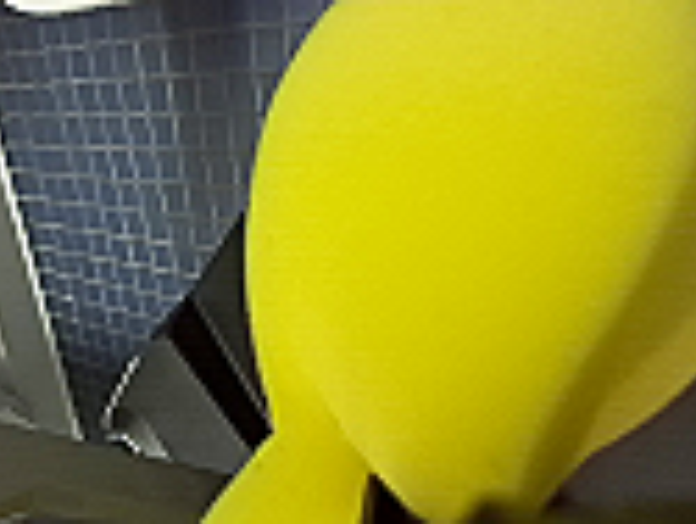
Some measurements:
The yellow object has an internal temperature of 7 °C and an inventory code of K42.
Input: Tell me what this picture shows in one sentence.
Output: A large, smooth yellow rounded object fills the right side of a blurry close-up, with a dark blue surface of small tiles and some grey and black parts on the left.
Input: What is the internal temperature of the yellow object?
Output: The internal temperature of the yellow object is 7 °C.
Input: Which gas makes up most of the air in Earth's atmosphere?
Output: Nitrogen makes up most of the air in Earth's atmosphere.
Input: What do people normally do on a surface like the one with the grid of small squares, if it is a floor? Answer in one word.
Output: Walking
Input: How far from the camera would you say pixel (x=13, y=314) is?
Output: Depth: 101.1 cm.
Input: From the camera's point of view, which is nearer: pixel (x=153, y=64) or the dark blue tiled floor near (x=125, y=181)?
Output: The nearer one is pixel (x=153, y=64).
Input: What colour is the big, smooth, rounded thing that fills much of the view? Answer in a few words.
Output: Bright yellow
